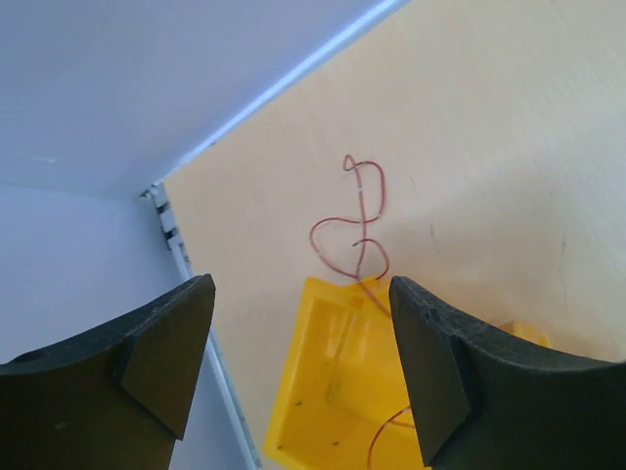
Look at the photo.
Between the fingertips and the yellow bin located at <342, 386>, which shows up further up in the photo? the fingertips
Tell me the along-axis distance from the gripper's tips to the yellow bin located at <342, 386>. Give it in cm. 1.6
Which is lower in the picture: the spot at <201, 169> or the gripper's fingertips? the gripper's fingertips
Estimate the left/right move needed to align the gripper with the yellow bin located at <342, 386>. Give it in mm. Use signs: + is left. -27
